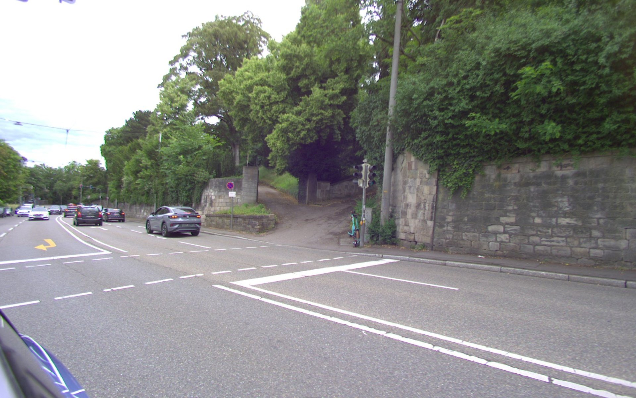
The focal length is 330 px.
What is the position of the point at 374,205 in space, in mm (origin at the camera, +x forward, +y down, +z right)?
(16860, 394, 3108)

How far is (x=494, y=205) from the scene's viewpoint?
33.6 feet

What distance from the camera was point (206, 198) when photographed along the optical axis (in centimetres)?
2421

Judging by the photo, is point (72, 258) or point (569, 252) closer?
point (569, 252)

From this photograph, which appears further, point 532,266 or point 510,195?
point 510,195

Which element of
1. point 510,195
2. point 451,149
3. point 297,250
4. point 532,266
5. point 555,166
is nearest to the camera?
point 532,266

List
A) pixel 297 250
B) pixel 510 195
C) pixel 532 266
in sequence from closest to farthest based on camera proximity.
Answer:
pixel 532 266, pixel 510 195, pixel 297 250

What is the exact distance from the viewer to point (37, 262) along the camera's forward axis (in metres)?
8.88

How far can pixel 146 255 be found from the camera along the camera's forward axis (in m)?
10.1

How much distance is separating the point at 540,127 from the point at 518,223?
2736mm

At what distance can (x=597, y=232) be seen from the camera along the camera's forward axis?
852 centimetres

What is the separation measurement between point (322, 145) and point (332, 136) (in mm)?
1017

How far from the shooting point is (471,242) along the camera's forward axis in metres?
10.5

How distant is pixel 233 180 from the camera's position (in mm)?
23292

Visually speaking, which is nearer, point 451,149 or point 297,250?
point 451,149

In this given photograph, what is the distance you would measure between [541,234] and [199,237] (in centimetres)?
1491

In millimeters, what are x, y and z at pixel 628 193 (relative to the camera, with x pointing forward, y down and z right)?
(8197, -104, 7830)

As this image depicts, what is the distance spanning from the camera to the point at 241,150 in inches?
2241

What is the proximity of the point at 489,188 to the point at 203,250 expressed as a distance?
9787 mm

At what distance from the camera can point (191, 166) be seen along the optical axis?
26564mm

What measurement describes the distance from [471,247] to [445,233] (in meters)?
0.90

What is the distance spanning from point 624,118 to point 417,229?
6178 mm

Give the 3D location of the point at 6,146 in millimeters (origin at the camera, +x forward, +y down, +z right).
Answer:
(42515, -6392, -39446)
